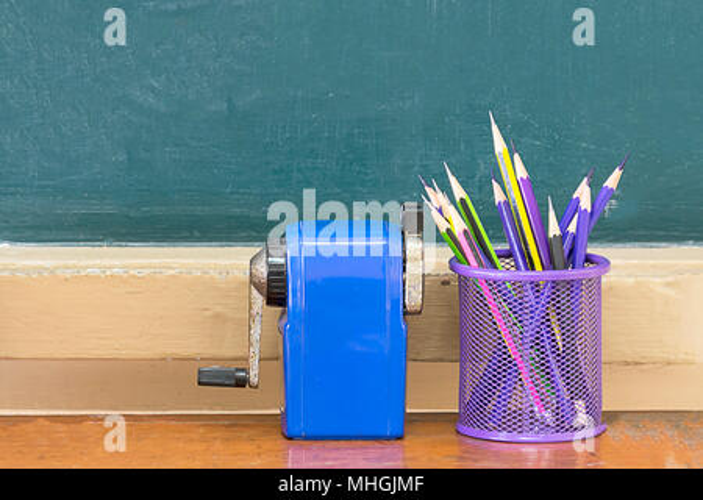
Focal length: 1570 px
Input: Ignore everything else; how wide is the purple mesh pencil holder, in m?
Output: ~0.097 meters
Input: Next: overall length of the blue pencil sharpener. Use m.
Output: ~0.126 meters
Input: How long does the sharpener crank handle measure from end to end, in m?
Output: ~0.081 meters
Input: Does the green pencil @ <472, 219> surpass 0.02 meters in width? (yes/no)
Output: No
